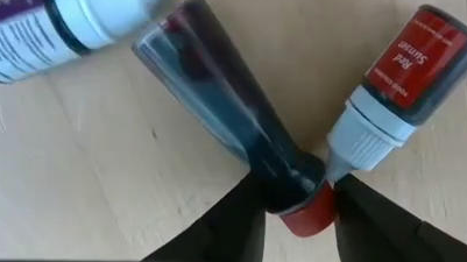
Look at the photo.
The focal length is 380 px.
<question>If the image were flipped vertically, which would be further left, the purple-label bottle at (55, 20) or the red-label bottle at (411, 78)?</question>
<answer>the purple-label bottle</answer>
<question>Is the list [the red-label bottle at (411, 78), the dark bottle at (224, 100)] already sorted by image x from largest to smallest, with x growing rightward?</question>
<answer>yes</answer>
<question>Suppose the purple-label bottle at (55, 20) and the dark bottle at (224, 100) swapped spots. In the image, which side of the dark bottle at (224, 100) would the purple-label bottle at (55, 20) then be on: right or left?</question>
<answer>right</answer>
